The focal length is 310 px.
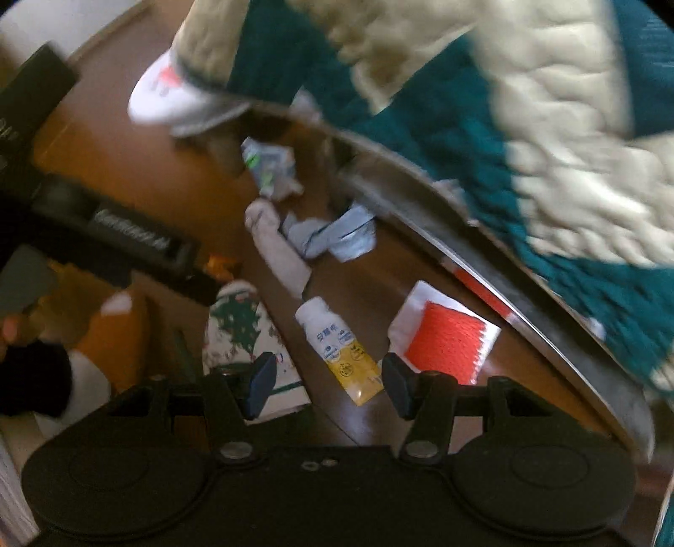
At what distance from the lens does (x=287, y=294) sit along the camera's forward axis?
41.9 centimetres

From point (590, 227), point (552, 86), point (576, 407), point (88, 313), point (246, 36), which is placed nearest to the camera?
point (552, 86)

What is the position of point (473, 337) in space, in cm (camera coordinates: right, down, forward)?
(17.0, 6.6, 34.9)

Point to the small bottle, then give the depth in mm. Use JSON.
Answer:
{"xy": [339, 350], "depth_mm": 336}

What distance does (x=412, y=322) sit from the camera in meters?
0.386

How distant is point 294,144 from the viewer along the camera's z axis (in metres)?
0.500

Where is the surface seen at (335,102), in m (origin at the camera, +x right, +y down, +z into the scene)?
(0.001, -0.136, 0.206)

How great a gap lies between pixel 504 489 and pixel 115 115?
3.346 ft

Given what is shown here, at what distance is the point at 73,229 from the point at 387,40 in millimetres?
177

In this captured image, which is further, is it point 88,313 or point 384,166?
point 88,313

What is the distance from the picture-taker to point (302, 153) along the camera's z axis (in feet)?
1.614

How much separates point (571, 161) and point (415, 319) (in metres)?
0.307

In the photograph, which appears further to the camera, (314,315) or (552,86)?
(314,315)

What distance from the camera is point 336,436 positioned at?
35.7 cm

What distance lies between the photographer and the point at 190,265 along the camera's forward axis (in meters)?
0.129

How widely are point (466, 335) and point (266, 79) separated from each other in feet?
1.120

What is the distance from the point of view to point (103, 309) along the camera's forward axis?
1.312 feet

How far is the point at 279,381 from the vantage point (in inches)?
14.05
